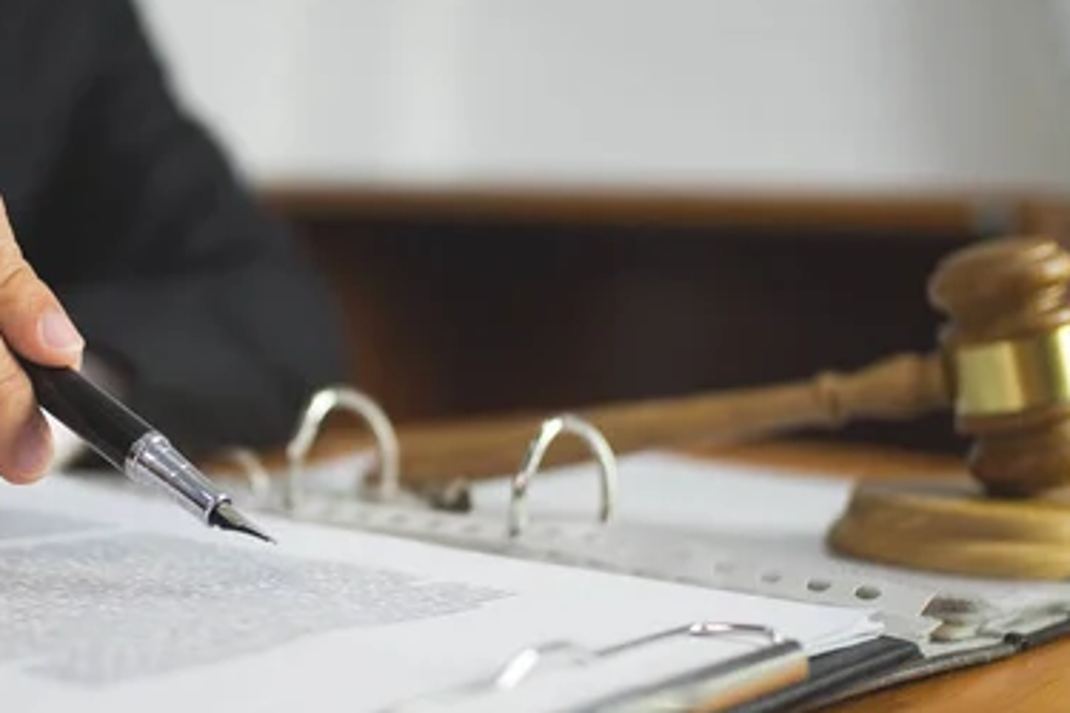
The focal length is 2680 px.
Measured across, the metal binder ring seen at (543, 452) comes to 3.4 cm.
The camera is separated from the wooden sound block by 79.9 cm.
